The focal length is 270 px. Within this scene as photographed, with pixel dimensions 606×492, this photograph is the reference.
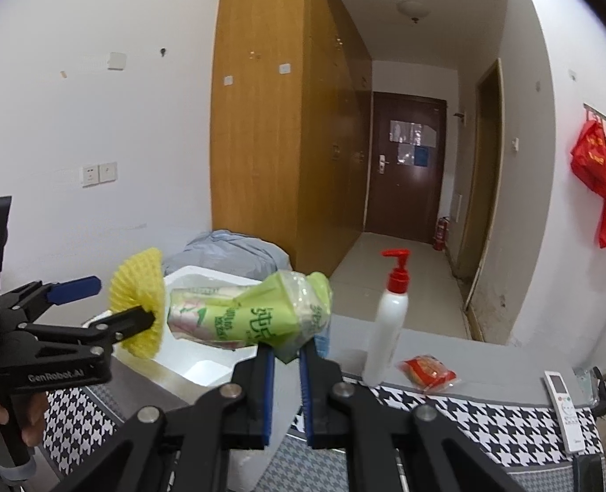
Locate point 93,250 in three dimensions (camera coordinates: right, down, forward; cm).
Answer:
(-89.6, 0.0, 91.0)

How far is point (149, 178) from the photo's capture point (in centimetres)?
114.8

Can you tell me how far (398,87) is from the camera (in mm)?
3123

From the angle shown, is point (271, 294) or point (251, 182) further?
point (251, 182)

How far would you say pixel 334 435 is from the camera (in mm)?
59

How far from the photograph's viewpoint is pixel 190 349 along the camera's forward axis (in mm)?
330

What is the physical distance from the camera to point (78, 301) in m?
0.851

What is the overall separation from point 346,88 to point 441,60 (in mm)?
1901

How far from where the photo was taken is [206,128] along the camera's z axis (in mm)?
1455

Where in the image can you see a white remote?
[566,405]

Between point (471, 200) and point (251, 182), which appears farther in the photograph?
point (471, 200)

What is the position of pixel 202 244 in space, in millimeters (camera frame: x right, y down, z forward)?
(-583, -12, 1511)

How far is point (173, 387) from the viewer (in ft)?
0.475

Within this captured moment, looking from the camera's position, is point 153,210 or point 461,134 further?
point 461,134

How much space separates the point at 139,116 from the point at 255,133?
2.080 ft

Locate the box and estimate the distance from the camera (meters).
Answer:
[197,369], 0.335 meters

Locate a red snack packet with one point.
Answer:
(429,372)

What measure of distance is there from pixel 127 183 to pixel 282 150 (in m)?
0.799

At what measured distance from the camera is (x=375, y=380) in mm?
343

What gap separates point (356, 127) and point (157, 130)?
6.640 feet

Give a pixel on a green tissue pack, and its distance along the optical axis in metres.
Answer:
(250, 316), 0.096 metres

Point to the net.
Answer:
(140, 299)
